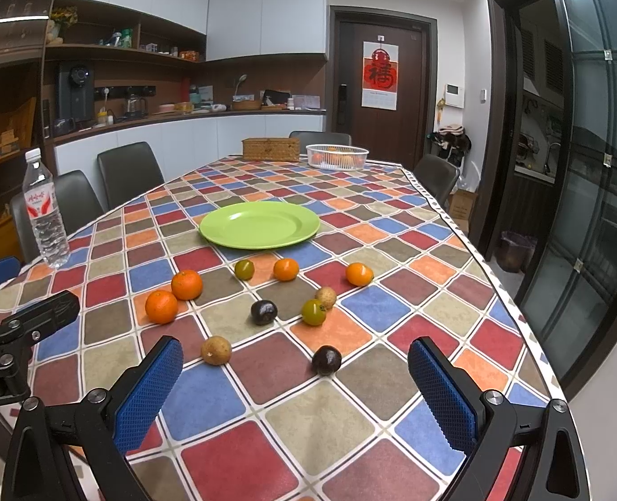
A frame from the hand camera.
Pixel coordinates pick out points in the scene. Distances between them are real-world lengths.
The direct distance between the point at (x=370, y=70) and the point at (x=134, y=110) works out to 203 centimeters.
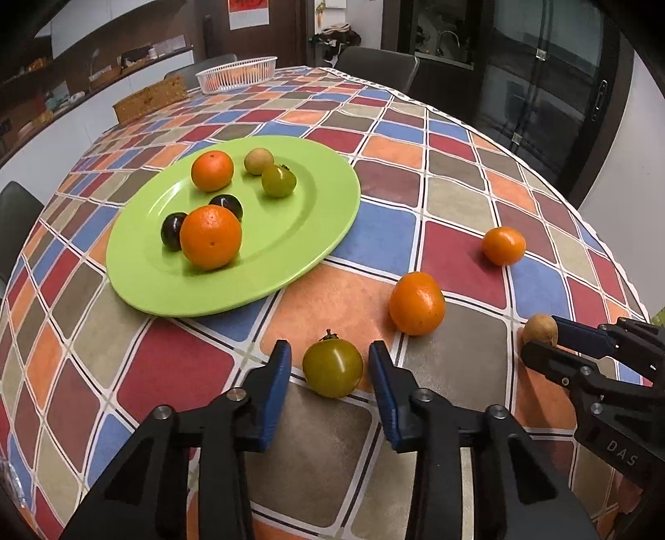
The direct distance between the point at (x=440, y=390) and the point at (x=522, y=313) works out to 9 centimeters.
